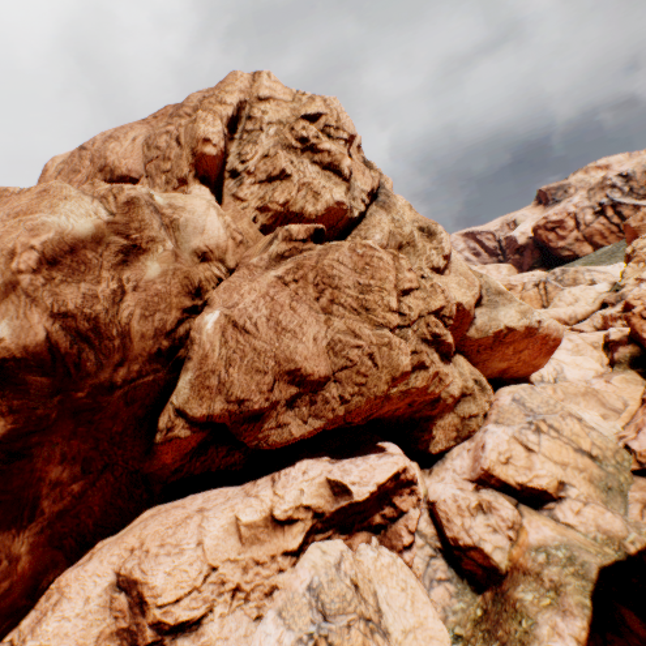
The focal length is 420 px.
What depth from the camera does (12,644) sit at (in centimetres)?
1356

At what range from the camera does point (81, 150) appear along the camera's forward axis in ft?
83.2

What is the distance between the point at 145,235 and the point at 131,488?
11.2 meters

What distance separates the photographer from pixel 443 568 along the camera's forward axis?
71.3 ft

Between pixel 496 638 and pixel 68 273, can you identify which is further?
pixel 496 638

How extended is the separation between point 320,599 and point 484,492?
9.74 meters

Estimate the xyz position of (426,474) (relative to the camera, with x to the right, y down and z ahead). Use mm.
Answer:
(5891, 8643, 25439)

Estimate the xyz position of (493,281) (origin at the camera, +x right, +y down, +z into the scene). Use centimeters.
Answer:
(1008, -260, 2530)

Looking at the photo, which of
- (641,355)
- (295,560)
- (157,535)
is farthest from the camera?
(641,355)

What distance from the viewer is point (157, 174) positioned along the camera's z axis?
2247 centimetres

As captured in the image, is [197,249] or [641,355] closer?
[197,249]

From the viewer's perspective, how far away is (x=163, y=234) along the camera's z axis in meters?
16.8

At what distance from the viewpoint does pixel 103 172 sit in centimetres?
2345

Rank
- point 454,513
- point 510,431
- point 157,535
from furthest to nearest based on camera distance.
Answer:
point 510,431 > point 454,513 > point 157,535

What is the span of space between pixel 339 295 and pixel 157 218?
28.0 ft

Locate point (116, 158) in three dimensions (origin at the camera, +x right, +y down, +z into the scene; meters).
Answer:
(-12.12, -9.69, 23.12)

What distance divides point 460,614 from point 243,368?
1501cm

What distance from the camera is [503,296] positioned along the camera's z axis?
82.2 feet

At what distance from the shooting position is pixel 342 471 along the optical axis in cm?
1883

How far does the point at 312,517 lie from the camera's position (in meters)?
18.0

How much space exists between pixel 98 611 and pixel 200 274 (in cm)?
1275

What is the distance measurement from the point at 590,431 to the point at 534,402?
9.30 ft
